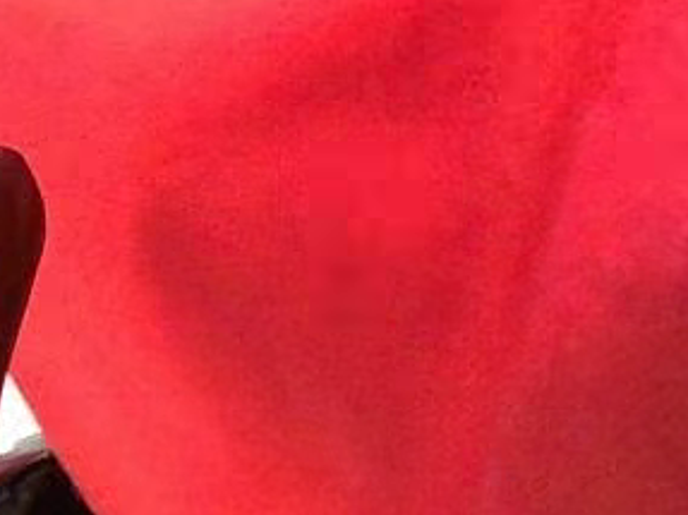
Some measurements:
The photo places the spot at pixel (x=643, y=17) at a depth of 7.5 centimetres.
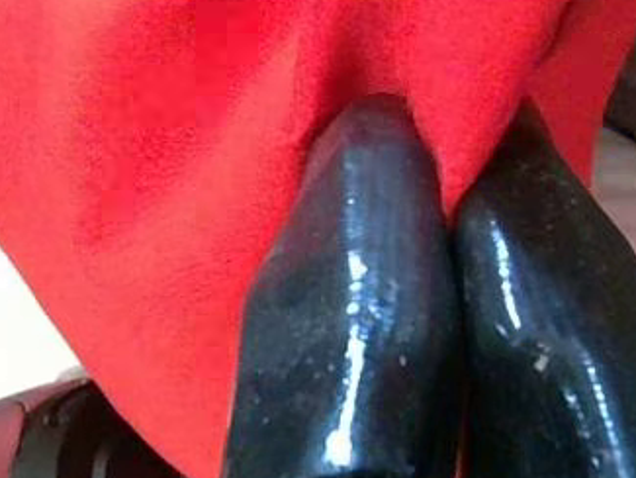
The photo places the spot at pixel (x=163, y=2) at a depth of 10.7 centimetres.
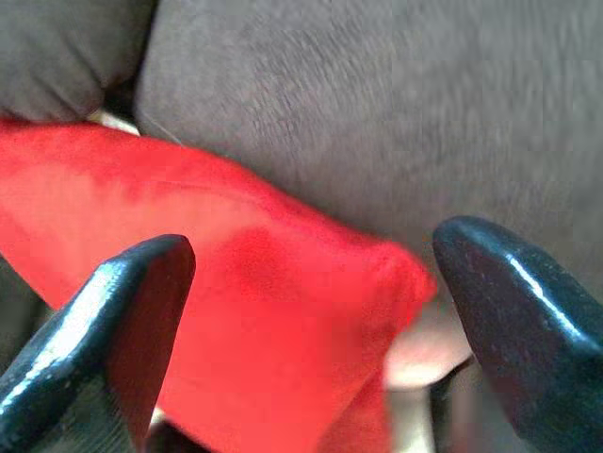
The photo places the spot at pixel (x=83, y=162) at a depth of 21.7 centimetres.
